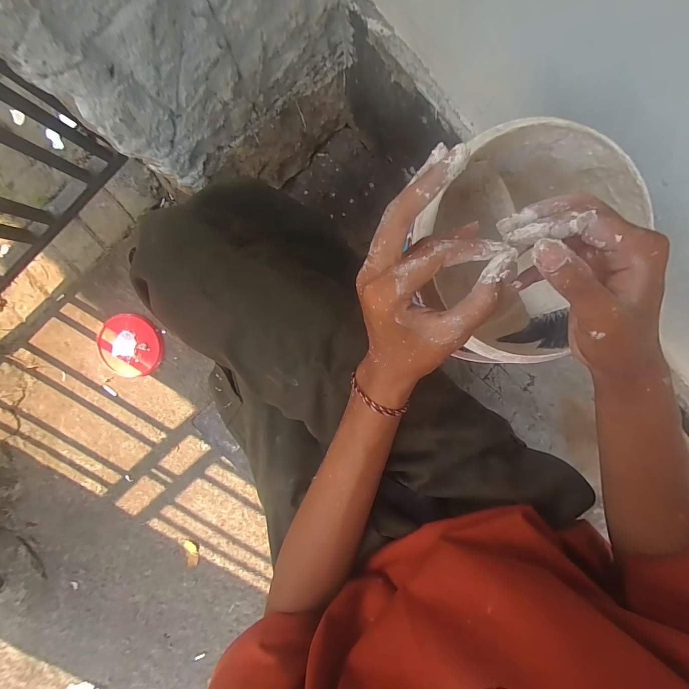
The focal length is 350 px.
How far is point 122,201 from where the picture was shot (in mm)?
965

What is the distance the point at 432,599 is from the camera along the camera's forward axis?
0.26 metres

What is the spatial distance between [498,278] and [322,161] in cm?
86.8

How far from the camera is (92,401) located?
40.72 inches

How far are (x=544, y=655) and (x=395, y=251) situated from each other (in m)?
0.24

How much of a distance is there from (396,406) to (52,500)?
1.31 m

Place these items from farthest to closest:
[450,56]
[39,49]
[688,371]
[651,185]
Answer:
[688,371] > [450,56] > [651,185] > [39,49]

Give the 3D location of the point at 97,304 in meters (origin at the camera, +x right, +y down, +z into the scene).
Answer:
(-0.720, -0.118, 1.020)

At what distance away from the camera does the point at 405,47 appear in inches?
21.04

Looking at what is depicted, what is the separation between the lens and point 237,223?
331mm

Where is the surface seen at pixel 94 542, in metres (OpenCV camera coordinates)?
(-0.751, 0.595, 1.051)

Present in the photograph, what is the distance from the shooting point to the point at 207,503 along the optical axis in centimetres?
107.7

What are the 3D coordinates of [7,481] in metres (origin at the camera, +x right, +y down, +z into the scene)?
(-0.994, 0.406, 1.033)

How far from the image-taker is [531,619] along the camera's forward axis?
209mm

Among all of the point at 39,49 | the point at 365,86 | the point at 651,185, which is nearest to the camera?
the point at 39,49

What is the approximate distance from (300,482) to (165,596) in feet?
3.69

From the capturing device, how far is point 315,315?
30.0 centimetres

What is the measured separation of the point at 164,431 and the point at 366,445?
3.152 feet

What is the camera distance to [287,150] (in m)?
0.82

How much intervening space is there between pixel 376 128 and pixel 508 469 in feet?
2.51

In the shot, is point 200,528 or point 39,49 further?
point 200,528

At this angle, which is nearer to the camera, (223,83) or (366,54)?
(223,83)
